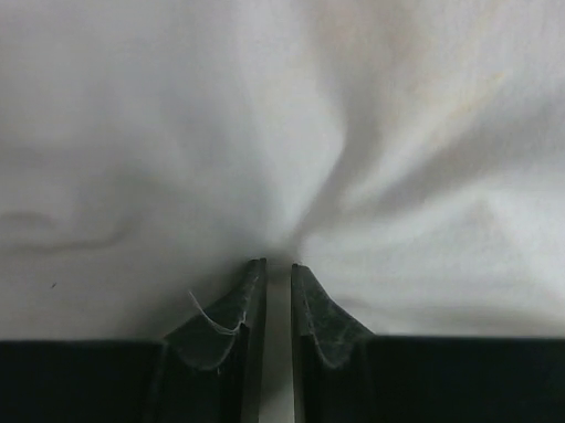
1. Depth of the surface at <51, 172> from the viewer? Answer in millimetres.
136 millimetres.
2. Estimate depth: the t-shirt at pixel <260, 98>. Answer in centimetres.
14.6 centimetres.
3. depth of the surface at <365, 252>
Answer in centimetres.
15.6 centimetres.
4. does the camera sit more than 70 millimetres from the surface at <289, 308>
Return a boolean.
True
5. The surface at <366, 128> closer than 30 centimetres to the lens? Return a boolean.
True
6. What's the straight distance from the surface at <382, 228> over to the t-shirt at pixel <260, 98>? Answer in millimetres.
61 millimetres.
